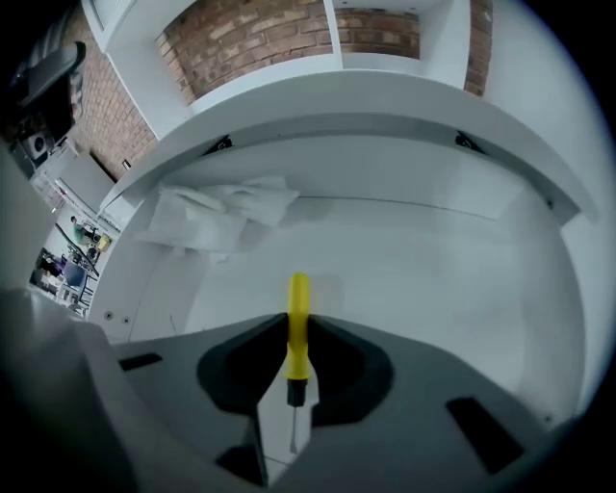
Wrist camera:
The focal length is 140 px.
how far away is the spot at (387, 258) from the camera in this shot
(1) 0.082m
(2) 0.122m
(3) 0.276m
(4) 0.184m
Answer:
(2) 0.122m
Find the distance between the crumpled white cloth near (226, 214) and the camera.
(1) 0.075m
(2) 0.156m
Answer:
(2) 0.156m
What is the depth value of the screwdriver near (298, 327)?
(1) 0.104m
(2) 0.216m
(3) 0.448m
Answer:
(1) 0.104m
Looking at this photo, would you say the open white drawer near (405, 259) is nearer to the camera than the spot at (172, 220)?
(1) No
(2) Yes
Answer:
(2) Yes
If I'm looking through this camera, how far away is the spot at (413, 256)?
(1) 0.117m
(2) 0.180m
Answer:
(1) 0.117m
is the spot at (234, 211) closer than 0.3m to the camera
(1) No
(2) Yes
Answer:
(2) Yes
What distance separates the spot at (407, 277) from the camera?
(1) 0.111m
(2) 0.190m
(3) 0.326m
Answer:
(1) 0.111m
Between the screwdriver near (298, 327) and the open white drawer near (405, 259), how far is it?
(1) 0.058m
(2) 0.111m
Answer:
(2) 0.111m
